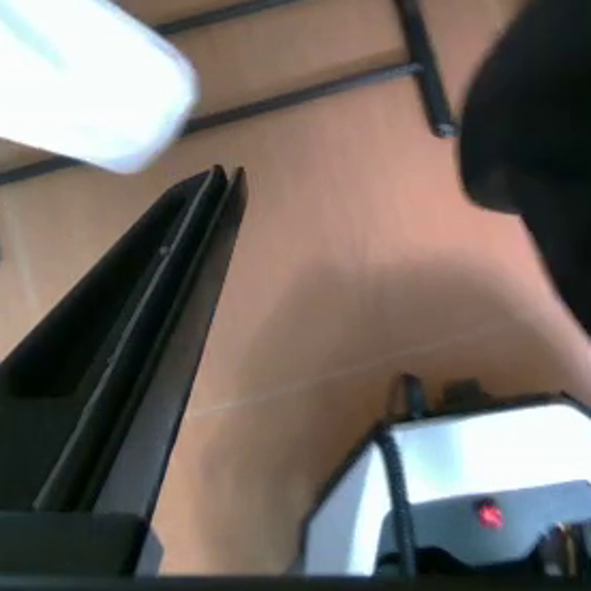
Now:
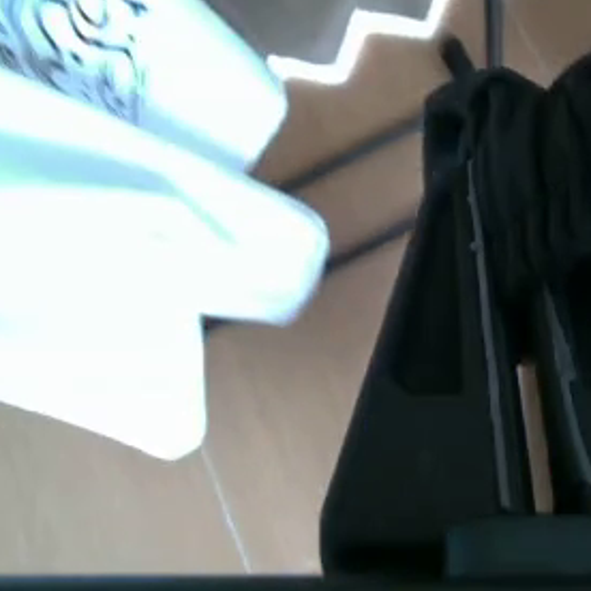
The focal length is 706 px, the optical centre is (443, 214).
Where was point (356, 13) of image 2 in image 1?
out of view
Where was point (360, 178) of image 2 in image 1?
[254, 36]
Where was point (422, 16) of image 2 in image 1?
out of view
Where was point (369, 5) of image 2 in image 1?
out of view
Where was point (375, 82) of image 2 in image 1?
out of view
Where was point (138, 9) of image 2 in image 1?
out of view
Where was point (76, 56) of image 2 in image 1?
out of view
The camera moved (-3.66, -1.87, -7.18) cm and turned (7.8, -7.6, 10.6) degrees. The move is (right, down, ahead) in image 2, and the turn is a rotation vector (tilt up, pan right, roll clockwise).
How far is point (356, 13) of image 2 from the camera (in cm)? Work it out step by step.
In image 1: out of view, so can't triangulate
Depth ~ 126.7 cm
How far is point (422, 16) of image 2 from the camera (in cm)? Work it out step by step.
In image 1: out of view, so can't triangulate
Depth ~ 128.7 cm
